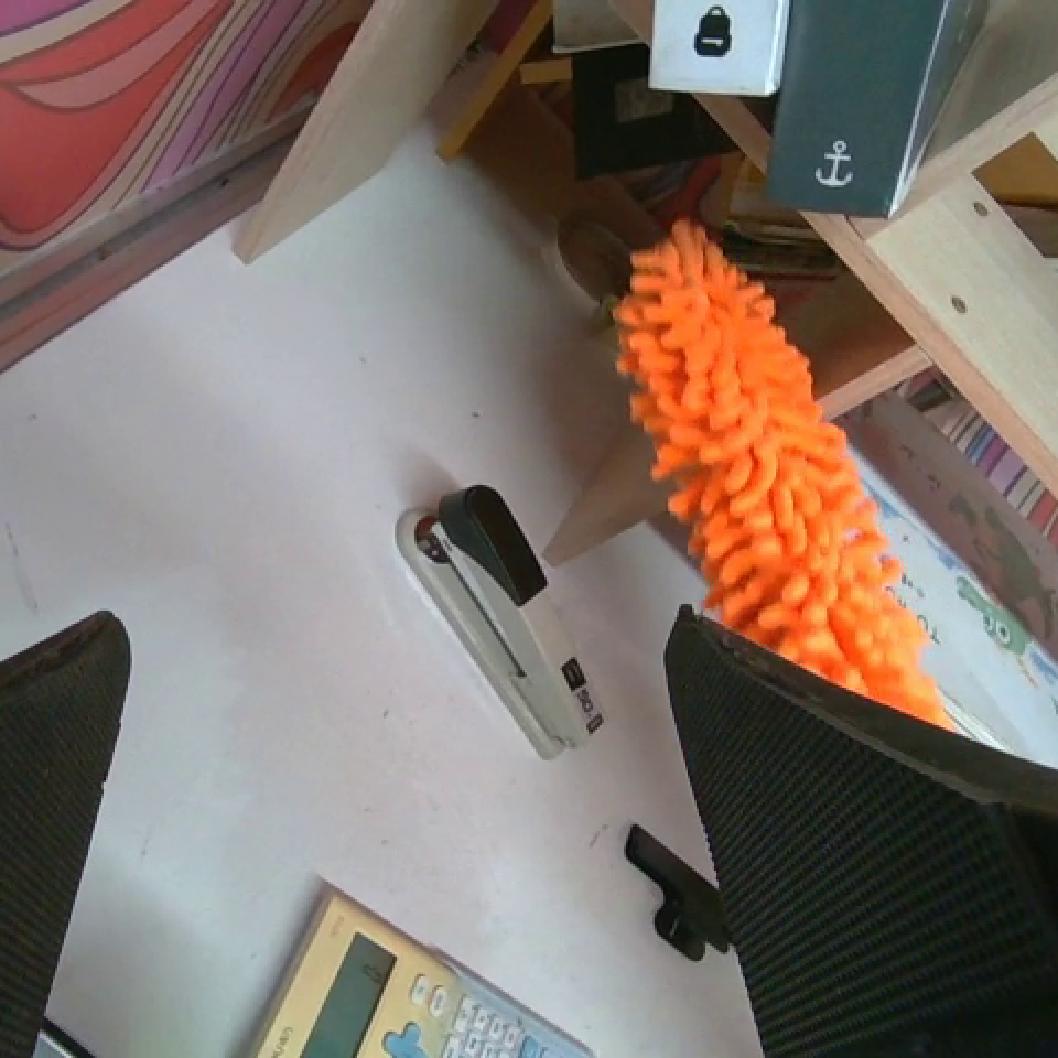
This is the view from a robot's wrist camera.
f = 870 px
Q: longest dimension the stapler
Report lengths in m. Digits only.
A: 0.143
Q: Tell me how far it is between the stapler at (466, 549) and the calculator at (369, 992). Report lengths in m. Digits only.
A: 0.205
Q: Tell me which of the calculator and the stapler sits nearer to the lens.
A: calculator
